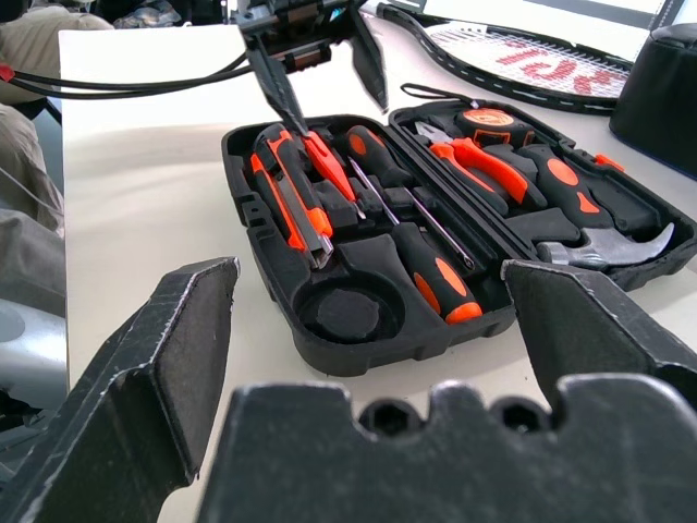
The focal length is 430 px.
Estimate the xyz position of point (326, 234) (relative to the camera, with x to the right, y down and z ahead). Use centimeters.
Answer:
(-1.0, -1.4, 25.8)

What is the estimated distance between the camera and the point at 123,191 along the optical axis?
32.1 centimetres

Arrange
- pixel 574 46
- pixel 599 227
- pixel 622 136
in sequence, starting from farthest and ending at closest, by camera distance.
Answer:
pixel 574 46
pixel 622 136
pixel 599 227

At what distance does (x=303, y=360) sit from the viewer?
0.224 m

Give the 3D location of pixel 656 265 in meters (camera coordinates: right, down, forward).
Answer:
(0.187, 0.004, 0.256)

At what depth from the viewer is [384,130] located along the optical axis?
365mm

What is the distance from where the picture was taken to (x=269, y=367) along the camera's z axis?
0.720 ft

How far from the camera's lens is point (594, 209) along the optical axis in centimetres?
30.0

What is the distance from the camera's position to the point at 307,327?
0.220 meters

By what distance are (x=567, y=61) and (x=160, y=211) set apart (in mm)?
639

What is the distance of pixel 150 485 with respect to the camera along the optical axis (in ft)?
0.205

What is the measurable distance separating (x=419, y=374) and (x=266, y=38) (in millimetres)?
218

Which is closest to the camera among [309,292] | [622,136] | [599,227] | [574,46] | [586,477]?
[586,477]

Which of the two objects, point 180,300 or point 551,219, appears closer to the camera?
point 180,300

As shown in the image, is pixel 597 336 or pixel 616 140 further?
pixel 616 140

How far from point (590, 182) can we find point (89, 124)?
433 mm

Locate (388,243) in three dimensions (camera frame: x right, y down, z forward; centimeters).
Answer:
(2.7, -0.9, 25.8)

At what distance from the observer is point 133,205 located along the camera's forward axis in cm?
30.9

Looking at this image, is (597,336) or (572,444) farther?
(597,336)

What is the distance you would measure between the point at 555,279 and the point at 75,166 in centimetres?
37.3

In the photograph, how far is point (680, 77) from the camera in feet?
1.338
